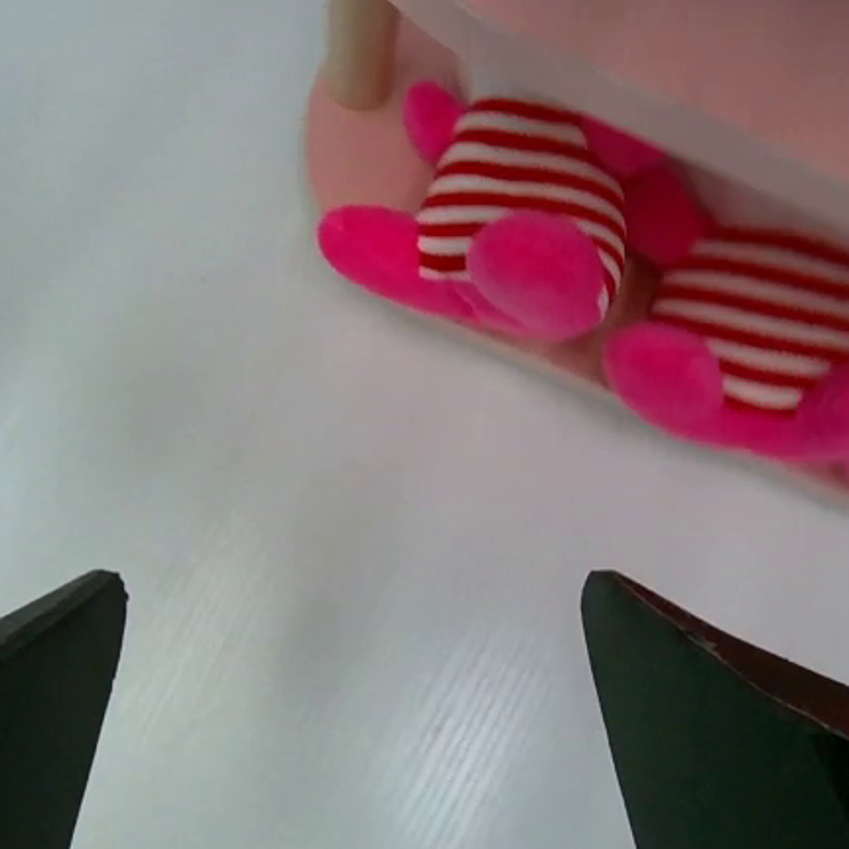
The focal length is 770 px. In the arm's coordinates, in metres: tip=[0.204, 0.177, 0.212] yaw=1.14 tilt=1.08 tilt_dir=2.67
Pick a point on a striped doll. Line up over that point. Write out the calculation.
Striped doll: at (511, 247)
Going straight down, the gripper lands at: (323, 614)
Gap right in the picture ~ 0.059 m
Gap up in the picture ~ 0.121 m
Picture right, in the arm's axes = (cos(yaw), sin(yaw)) = (cos(1.14), sin(1.14)) = (0.418, 0.909)
Picture up, in the arm's axes = (-sin(yaw), cos(yaw)) = (-0.909, 0.418)
Move = gap right * picture right + gap up * picture up = 0.059 * (0.418, 0.909) + 0.121 * (-0.909, 0.418) = (-0.085, 0.104) m
New position = tip + move = (0.204, 0.177) + (-0.085, 0.104) = (0.119, 0.281) m
Distance to move = sqrt((-0.085)**2 + 0.104**2) = 0.134 m
Already lined up (within 0.02 m)? 0.134 >= 0.02, so no
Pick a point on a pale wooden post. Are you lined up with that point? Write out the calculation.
Pale wooden post: at (347, 38)
Going straight down, the gripper lands at: (323, 614)
Gap right in the picture ~ 0.003 m
Gap up in the picture ~ 0.216 m
Picture right, in the arm's axes = (cos(yaw), sin(yaw)) = (cos(1.14), sin(1.14)) = (0.418, 0.909)
Picture up, in the arm's axes = (-sin(yaw), cos(yaw)) = (-0.909, 0.418)
Move = gap right * picture right + gap up * picture up = 0.003 * (0.418, 0.909) + 0.216 * (-0.909, 0.418) = (-0.195, 0.093) m
New position = tip + move = (0.204, 0.177) + (-0.195, 0.093) = (0.009, 0.270) m
Distance to move = sqrt((-0.195)**2 + 0.093**2) = 0.216 m
Lined up (within 0.02 m)? 0.216 >= 0.02, so no
